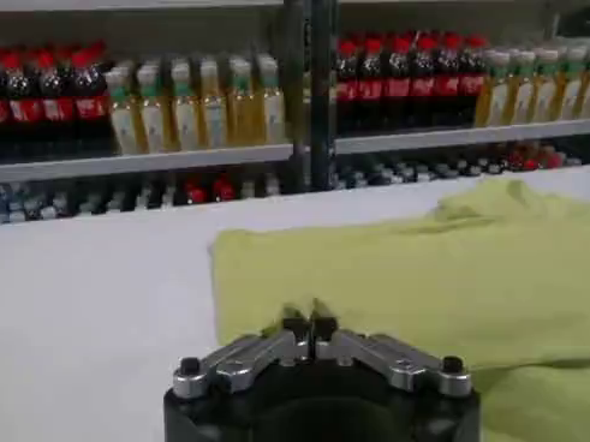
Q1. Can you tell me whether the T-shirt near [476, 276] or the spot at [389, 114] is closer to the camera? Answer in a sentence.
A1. Comparing how far the T-shirt near [476, 276] and the spot at [389, 114] are from the camera, the nearer is the T-shirt near [476, 276].

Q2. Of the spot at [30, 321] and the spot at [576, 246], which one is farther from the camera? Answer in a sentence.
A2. Between the spot at [30, 321] and the spot at [576, 246], the one that lies farther from the camera is the spot at [576, 246].

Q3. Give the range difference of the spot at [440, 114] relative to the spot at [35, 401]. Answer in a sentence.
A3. How much farther the spot at [440, 114] is than the spot at [35, 401] from the camera: 87.2 centimetres.

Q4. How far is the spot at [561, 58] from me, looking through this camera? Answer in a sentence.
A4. Seen from the camera, the spot at [561, 58] lies at a depth of 112.3 centimetres.

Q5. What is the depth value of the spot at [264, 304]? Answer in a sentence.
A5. The distance from the camera to the spot at [264, 304] is 33.1 centimetres.

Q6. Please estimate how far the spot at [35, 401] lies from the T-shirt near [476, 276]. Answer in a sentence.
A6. Taking depth into account, the spot at [35, 401] and the T-shirt near [476, 276] are 35.6 centimetres apart.

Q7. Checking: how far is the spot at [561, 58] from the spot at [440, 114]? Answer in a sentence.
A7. The direct distance between the spot at [561, 58] and the spot at [440, 114] works out to 37.6 centimetres.

